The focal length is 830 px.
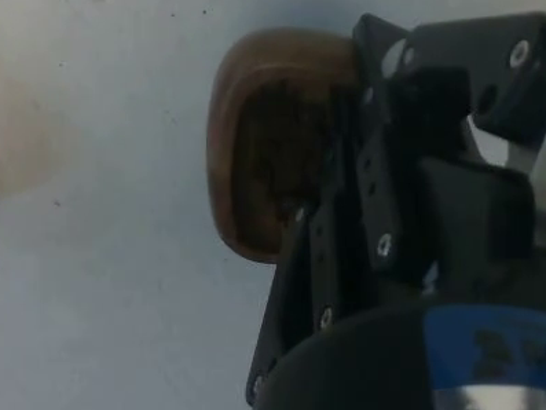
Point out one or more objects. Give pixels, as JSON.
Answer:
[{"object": "cup", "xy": [266, 145]}]

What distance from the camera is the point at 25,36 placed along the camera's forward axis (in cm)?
37.2

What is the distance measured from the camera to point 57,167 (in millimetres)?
432

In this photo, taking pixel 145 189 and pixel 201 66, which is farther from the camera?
pixel 145 189

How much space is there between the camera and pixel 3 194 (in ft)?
1.48

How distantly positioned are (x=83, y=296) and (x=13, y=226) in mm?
68

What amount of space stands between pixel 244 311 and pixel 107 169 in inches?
5.25

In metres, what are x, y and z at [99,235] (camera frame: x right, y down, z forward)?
(-0.097, 0.017, 0.469)

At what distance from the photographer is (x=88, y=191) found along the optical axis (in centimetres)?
44.2

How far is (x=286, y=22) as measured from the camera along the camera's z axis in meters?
0.35

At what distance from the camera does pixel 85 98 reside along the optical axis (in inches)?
15.57

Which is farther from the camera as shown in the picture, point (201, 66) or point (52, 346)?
point (52, 346)

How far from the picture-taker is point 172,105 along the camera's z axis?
39.3 centimetres

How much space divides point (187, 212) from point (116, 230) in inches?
1.78

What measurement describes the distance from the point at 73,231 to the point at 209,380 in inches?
6.31

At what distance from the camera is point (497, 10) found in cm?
34.0

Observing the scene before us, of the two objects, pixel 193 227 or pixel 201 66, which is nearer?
pixel 201 66

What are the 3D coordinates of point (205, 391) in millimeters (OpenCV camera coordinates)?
(-46, 128, 580)
